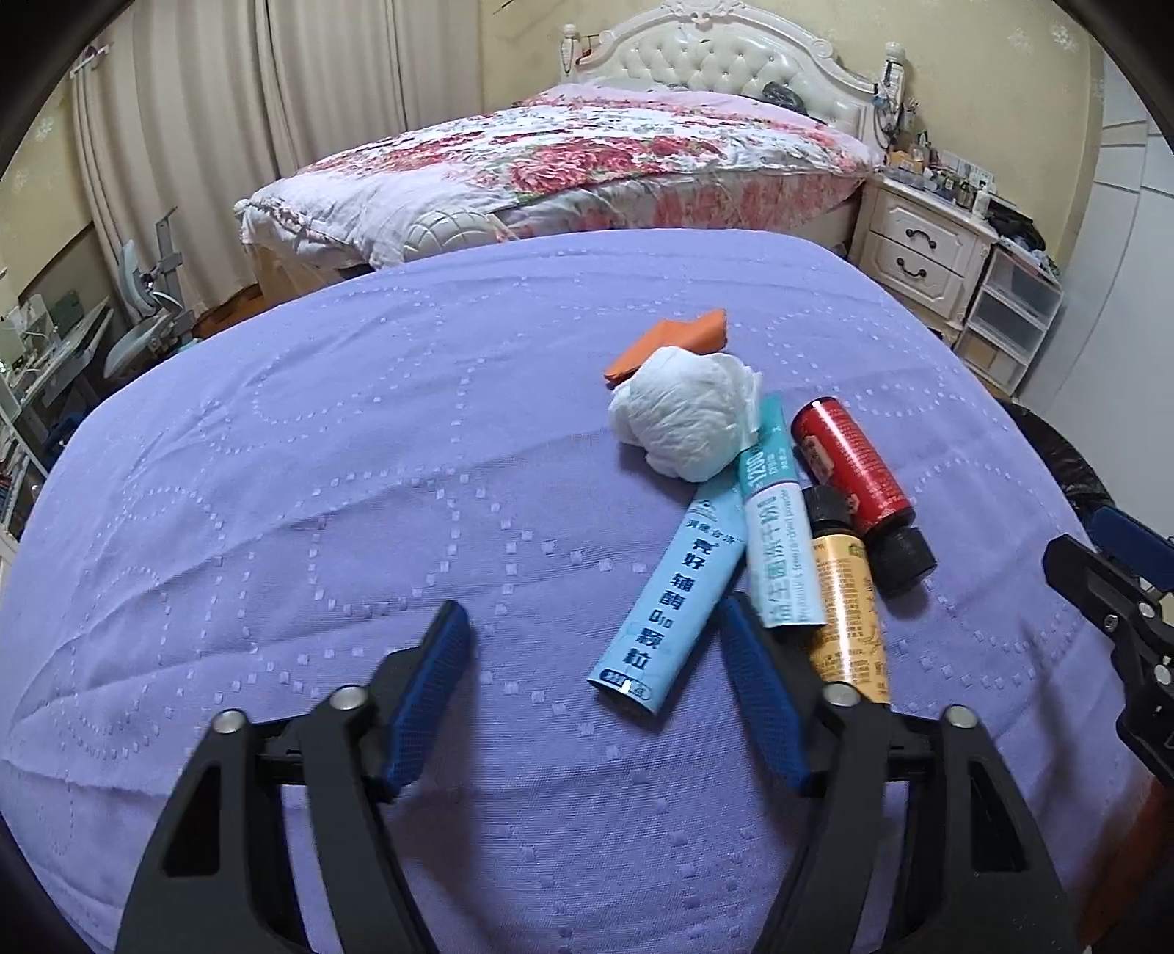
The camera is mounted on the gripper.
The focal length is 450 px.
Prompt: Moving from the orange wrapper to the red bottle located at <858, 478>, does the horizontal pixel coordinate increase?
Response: yes

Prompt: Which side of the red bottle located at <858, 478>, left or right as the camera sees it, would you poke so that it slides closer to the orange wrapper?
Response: right

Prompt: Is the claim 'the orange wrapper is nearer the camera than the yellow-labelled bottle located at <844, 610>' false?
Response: yes

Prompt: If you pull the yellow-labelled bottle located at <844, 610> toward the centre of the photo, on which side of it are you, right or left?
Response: left

